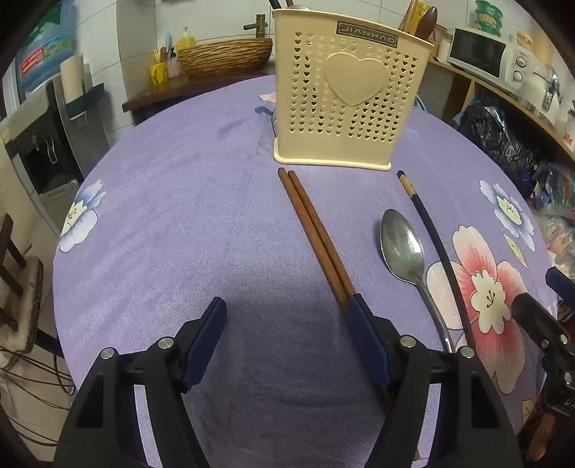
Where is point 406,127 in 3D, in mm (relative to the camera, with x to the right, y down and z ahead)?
(218, -210, 324)

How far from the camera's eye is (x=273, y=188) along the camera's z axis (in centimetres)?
19.1

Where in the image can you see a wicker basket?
(226,54)

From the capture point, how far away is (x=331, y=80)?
14.5cm

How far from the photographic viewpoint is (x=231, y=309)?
0.124 meters

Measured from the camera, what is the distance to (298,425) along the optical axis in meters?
0.085

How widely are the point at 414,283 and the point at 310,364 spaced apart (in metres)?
0.091

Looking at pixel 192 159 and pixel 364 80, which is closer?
pixel 364 80

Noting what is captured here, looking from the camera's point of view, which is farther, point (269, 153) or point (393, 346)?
point (269, 153)

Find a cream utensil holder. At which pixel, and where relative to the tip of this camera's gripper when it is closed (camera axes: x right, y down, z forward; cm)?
[352,97], offset (5.7, -16.1, 2.7)

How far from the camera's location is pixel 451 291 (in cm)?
13.5

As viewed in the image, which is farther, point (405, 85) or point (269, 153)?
point (269, 153)

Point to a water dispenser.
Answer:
(47,144)

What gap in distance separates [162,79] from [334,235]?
111.0 cm

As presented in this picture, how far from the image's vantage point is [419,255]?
0.453ft

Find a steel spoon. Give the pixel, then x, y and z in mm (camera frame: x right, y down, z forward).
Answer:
(403, 245), at (79, 2, 138)

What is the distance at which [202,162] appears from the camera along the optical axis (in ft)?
0.699

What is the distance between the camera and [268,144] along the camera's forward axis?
0.781 feet

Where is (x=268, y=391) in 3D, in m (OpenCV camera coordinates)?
(-0.011, 0.079, 0.097)

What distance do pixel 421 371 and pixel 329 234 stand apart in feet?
0.393

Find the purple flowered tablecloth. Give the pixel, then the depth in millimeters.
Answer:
[198, 223], 163 millimeters

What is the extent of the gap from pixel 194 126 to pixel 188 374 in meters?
0.321
